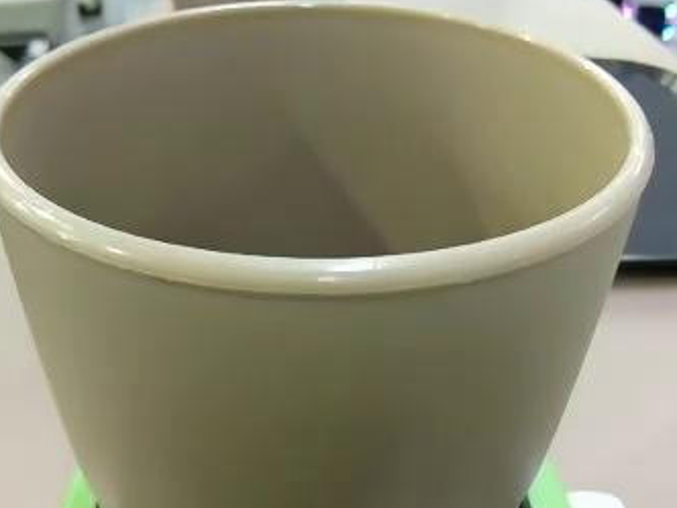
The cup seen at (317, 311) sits 6.0 cm from the camera.
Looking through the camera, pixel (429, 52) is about 11.3 cm away.
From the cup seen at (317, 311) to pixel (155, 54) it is 6.4 cm.
